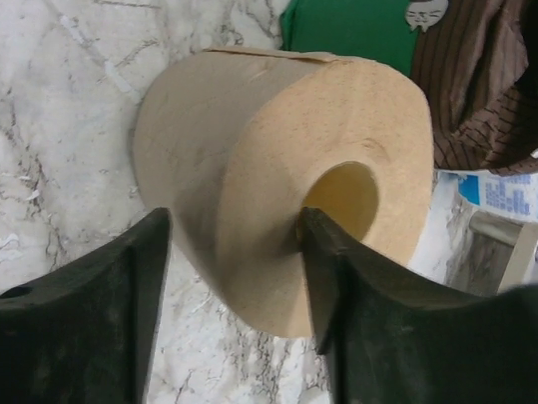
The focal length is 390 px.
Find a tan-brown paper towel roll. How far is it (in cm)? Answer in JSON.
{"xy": [252, 134], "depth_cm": 12.2}
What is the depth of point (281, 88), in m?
0.124
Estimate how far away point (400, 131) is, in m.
0.153
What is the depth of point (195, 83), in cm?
17.0
